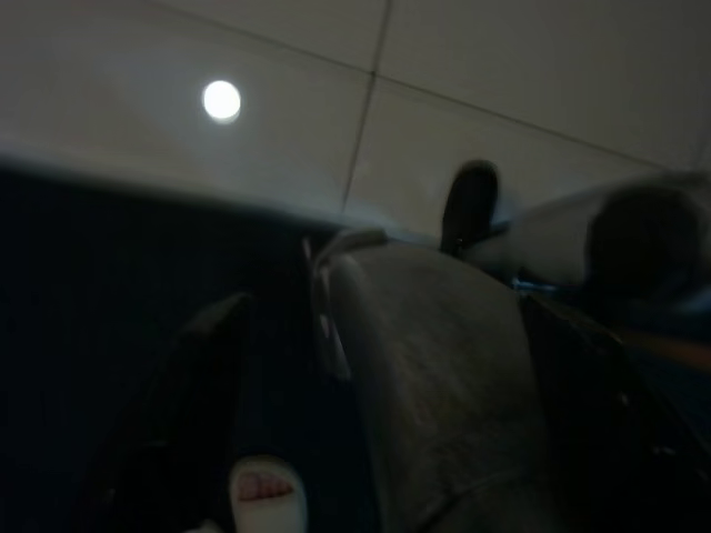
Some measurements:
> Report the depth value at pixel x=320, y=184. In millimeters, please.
589 millimeters
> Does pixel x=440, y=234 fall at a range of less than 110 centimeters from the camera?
yes
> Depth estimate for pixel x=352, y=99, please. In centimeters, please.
58.3 centimeters
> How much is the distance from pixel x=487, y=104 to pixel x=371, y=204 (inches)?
8.1 inches
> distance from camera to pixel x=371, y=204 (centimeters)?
59.7 centimeters
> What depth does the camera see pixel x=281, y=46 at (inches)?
22.0 inches
